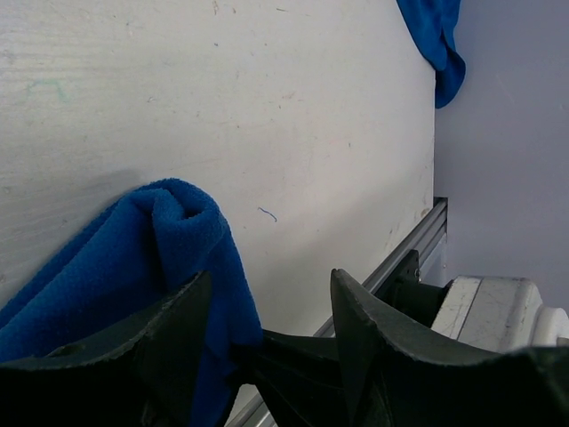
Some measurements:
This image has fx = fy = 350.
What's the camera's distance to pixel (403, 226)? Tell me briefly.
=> About 19.7 in.
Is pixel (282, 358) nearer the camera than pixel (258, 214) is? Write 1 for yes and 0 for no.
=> 1
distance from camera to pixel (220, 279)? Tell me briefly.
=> 7.0 in or so.
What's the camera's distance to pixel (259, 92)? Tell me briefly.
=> I'd say 9.2 in.
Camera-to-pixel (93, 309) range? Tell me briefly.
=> 5.6 in or so.
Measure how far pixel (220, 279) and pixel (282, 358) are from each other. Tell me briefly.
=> It's about 2.4 in.
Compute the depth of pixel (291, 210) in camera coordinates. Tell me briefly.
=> It's roughly 10.9 in from the lens.
